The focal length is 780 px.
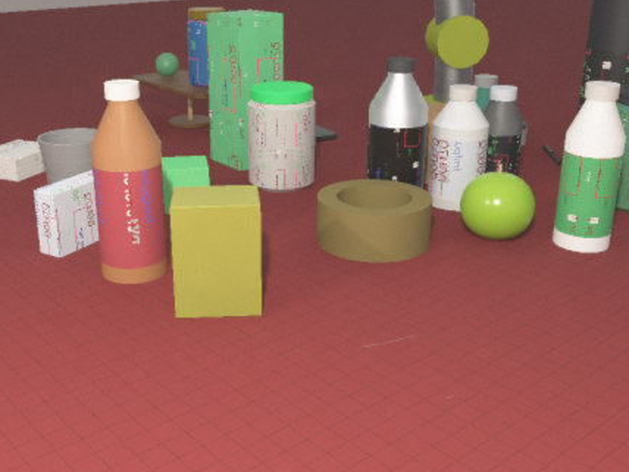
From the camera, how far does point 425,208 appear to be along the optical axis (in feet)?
2.499

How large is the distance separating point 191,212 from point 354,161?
51.2cm

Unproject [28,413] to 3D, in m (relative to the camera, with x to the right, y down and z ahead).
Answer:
(-0.191, 0.119, 0.508)

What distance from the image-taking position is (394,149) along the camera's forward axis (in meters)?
0.849

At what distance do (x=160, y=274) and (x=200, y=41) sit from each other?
0.569 metres

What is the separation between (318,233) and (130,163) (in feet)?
0.719

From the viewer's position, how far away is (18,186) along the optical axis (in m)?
0.967

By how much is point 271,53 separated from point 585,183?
1.453 ft

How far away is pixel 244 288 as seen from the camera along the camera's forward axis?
636 millimetres

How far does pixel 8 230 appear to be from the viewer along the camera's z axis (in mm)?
822

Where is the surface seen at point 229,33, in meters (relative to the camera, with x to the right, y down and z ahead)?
(-0.109, -0.260, 0.983)

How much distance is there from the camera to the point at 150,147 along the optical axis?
2.193 ft

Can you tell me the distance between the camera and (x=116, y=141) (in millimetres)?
656

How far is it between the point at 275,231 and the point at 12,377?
0.348 m

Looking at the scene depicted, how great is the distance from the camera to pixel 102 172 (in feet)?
2.187

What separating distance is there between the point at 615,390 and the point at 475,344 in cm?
10.3

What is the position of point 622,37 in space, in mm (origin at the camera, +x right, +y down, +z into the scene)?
(378, -246, 985)

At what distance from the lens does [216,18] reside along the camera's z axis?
0.998 meters
